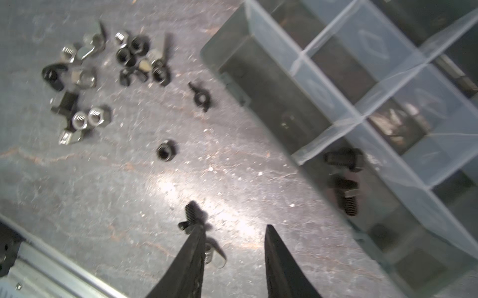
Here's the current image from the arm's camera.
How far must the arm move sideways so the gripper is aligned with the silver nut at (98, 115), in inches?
Left: 7.7 in.
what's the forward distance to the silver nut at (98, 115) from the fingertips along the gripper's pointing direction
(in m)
Approximately 0.166 m.
